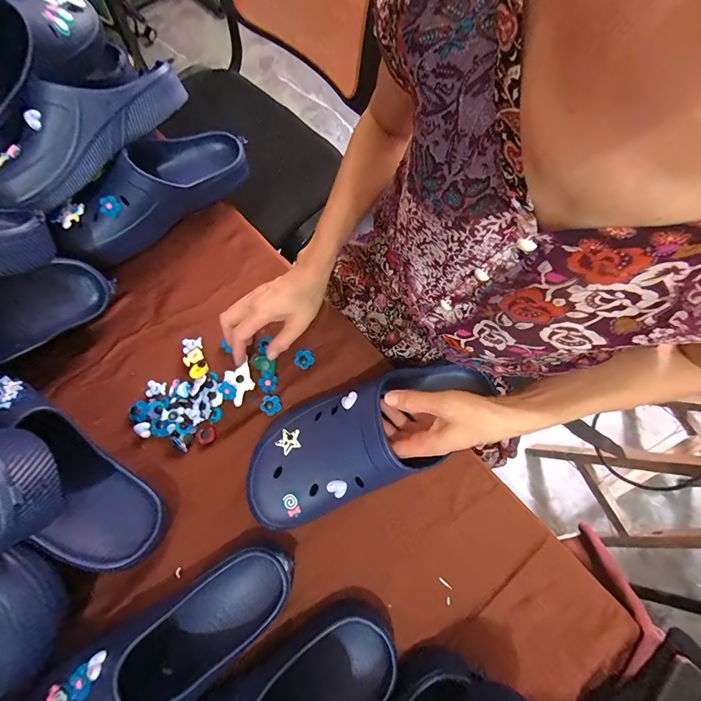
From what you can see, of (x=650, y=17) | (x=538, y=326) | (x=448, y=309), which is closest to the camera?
(x=650, y=17)

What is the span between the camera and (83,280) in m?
0.439

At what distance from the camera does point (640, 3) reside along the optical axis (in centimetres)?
13.2

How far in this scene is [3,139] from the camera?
0.384m

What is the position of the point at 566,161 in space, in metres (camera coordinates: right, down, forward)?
(0.111, -0.097, 0.176)

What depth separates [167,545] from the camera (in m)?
0.402

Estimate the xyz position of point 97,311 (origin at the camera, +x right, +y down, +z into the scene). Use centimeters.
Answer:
(-33.0, -5.0, 44.9)

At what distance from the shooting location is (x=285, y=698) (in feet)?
1.132

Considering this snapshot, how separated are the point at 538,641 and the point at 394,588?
0.163 meters

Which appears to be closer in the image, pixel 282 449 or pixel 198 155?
pixel 282 449

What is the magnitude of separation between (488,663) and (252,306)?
0.463 meters

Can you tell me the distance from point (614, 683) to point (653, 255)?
17.95 inches

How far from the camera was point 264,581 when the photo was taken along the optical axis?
35.5 cm

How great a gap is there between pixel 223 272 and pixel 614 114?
0.455 metres

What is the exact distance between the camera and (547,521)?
1.036m

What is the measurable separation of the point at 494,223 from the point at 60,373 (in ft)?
1.766

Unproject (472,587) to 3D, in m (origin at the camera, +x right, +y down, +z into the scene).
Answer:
(0.138, 0.269, 0.391)

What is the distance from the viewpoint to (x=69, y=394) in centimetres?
44.4

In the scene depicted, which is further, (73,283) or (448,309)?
(73,283)

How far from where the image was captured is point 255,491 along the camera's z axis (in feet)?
1.178

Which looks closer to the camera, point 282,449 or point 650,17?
point 650,17

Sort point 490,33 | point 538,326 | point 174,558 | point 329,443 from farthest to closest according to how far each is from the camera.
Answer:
1. point 174,558
2. point 329,443
3. point 538,326
4. point 490,33

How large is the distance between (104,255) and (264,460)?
1.180 feet
